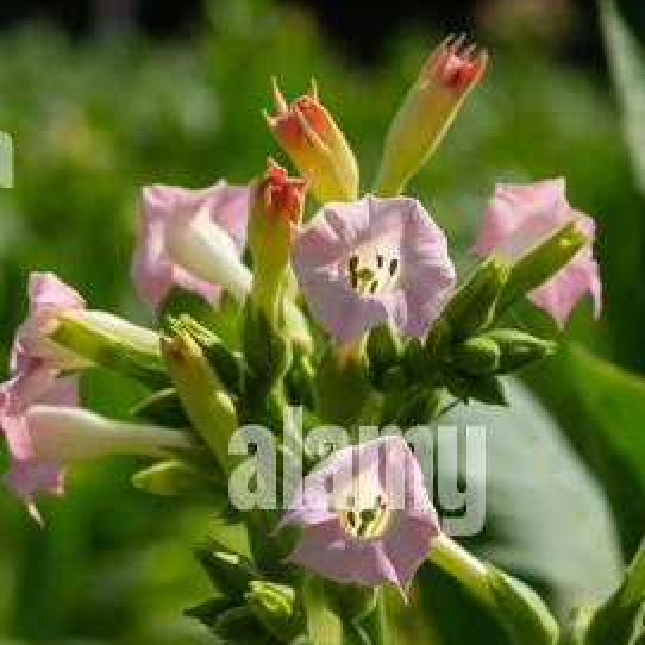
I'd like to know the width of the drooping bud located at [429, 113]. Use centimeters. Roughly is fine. 1cm
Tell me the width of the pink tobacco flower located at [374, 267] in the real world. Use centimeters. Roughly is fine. 3cm
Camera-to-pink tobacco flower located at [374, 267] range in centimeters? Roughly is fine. 60cm
